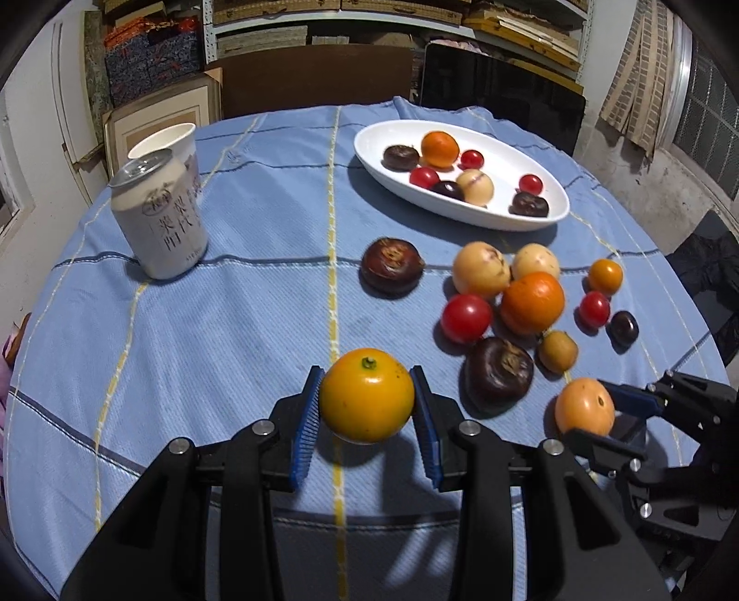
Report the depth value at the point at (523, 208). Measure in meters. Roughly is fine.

0.24 m

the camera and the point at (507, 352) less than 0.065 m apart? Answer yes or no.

No

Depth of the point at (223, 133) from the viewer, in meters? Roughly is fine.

0.40 m

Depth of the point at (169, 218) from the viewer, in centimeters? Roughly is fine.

15 cm

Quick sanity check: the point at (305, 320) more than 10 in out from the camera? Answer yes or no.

No

